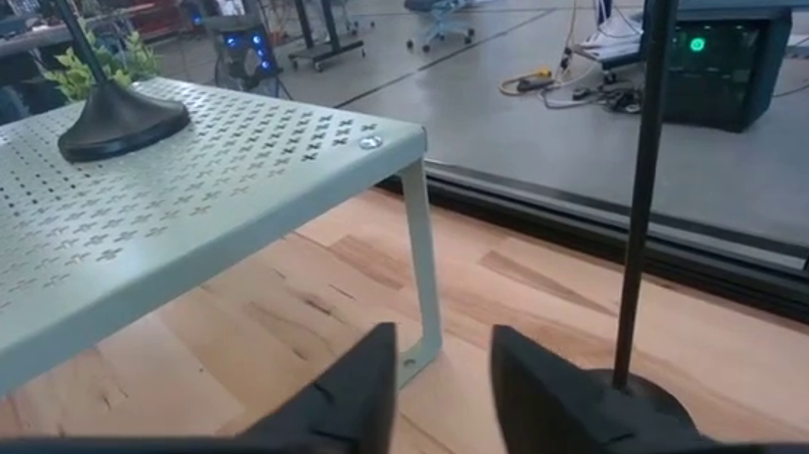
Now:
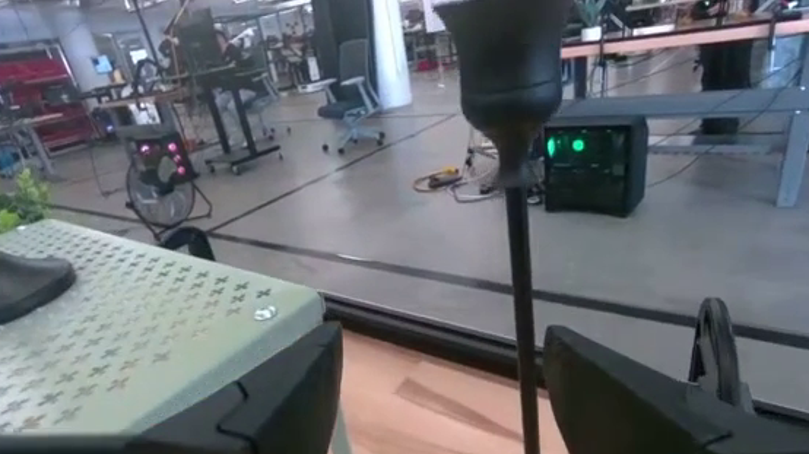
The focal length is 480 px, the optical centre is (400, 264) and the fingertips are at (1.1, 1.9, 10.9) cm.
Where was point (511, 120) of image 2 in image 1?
out of view
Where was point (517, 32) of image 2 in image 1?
out of view
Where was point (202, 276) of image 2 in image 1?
[307, 116]
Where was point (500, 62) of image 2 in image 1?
out of view
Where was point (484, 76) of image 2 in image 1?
out of view
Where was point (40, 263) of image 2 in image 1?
[160, 103]
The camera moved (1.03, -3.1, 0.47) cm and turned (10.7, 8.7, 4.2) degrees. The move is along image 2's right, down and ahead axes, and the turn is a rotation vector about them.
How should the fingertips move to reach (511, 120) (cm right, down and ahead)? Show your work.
In image 1: out of view, so can't triangulate
Estimated depth ≈ 11.5 cm
Right of the camera = (x - centre x) × depth / focal length = (511 - 400) × 11.5 / 480 = 2.7 cm
Down from the camera = (y - centre y) × depth / focal length = (120 - 264) × 11.5 / 480 = -3.5 cm
From the fingertips = (right, down, depth) - fingertips = (2.7, -3.5, 11.5) - (1.1, 1.9, 10.9) = (1.6, -5.4, 0.6) cm
Between the fingers? no
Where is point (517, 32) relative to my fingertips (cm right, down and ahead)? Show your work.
In image 1: out of view, so can't triangulate
Estimated depth ≈ 10.6 cm
Right of the camera = (x - centre x) × depth / focal length = (517 - 400) × 10.6 / 480 = 2.6 cm
Down from the camera = (y - centre y) × depth / focal length = (32 - 264) × 10.6 / 480 = -5.1 cm
From the fingertips = (right, down, depth) - fingertips = (2.6, -5.1, 10.6) - (1.1, 1.9, 10.9) = (1.5, -7.0, -0.3) cm
Between the fingers? no
